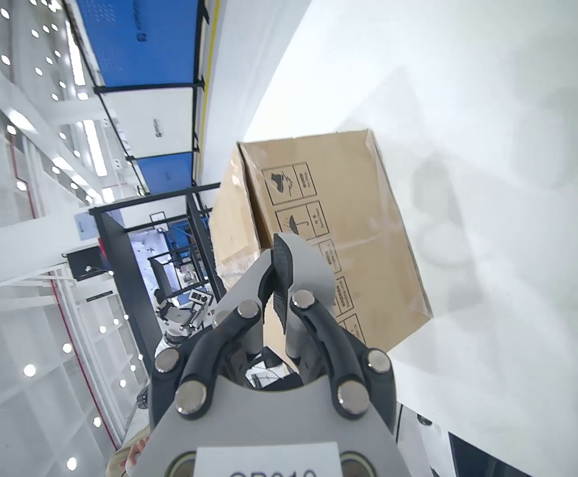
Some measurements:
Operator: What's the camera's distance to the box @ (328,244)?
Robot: ~8.1 inches.
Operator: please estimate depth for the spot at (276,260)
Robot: ~4.4 inches.
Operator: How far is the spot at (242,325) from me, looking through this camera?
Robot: ~3.1 inches.
